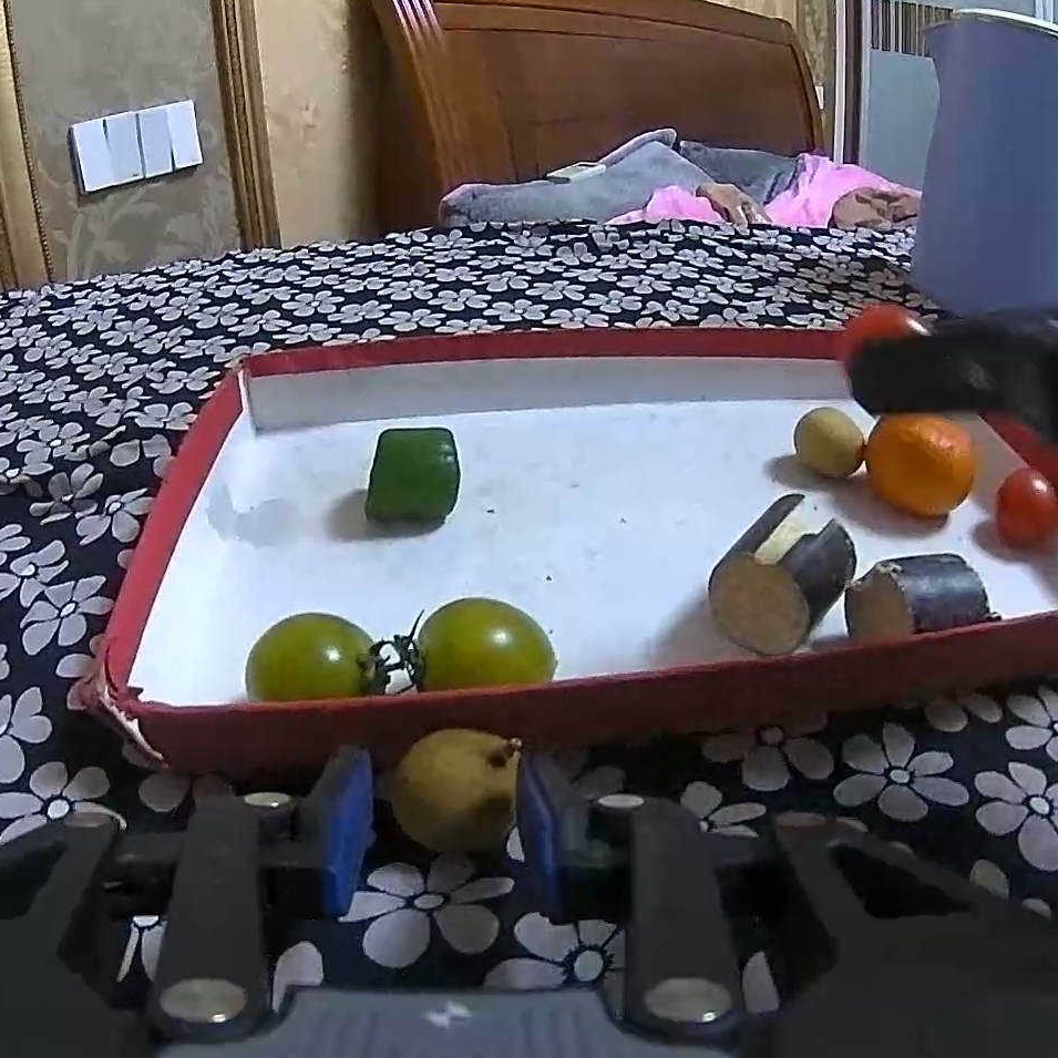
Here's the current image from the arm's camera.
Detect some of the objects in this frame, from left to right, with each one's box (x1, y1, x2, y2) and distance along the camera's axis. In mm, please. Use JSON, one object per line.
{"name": "white light switch", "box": [71, 119, 115, 194], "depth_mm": 835}
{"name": "white light switch", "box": [104, 113, 143, 183], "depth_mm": 851}
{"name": "white light switch", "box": [135, 109, 174, 178], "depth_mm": 896}
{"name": "white light switch", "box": [164, 100, 203, 170], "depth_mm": 913}
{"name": "green tomato", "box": [245, 613, 373, 702], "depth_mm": 192}
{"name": "dark green vegetable piece", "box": [364, 428, 461, 523], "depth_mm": 271}
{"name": "small yellow-green fruit", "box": [387, 729, 521, 853], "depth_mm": 163}
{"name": "green tomato", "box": [417, 597, 556, 691], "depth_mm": 195}
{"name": "dark purple sugarcane piece", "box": [708, 494, 857, 656], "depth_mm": 206}
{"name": "small yellow-green fruit", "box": [793, 407, 866, 479], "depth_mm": 283}
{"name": "dark purple sugarcane piece", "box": [845, 553, 994, 640], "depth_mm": 191}

